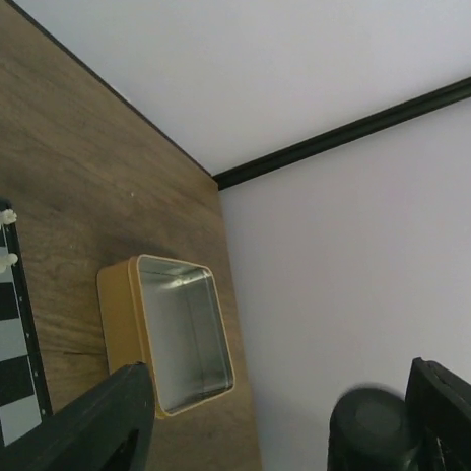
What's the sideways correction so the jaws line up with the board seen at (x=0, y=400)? left 8.3 in
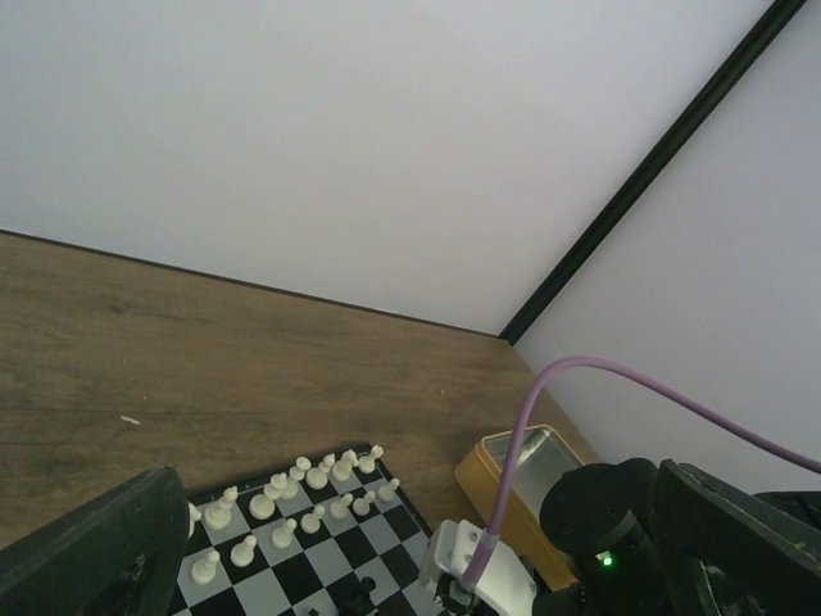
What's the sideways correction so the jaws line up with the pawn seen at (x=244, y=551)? left 4.8 in
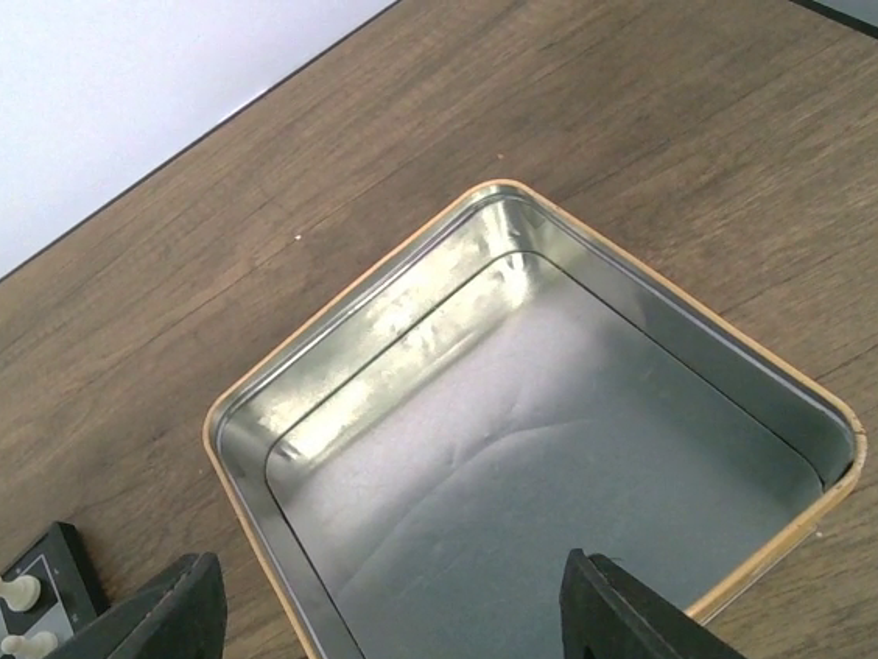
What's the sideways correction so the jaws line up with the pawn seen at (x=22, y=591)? left 7.4 in
